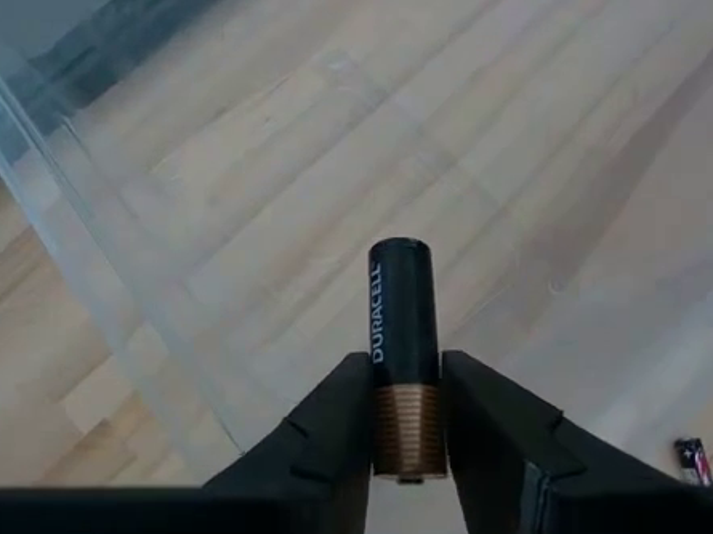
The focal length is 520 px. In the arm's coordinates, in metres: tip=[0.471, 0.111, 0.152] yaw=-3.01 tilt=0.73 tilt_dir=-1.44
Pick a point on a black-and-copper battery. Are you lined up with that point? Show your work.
Black-and-copper battery: pixel (404, 361)
Going straight down, the gripper lands at: (399, 377)
Offset right in the picture ~ 0.000 m
Offset up in the picture ~ 0.001 m
Picture right, in the arm's axes = (cos(yaw), sin(yaw)) = (cos(-3.01), sin(-3.01)) = (-0.991, -0.131)
Picture up, in the arm's axes = (-sin(yaw), cos(yaw)) = (0.131, -0.991)
Move = offset right * picture right + offset up * picture up = 0.000 * (-0.991, -0.131) + 0.001 * (0.131, -0.991) = (0.000, -0.001) m
Target = tip + move = (0.471, 0.111) + (0.000, -0.001) = (0.471, 0.110) m
Distance to move = sqrt(0.000**2 + (-0.001)**2) = 0.001 m
Lined up (within 0.02 m)? 0.001 < 0.02, so yes
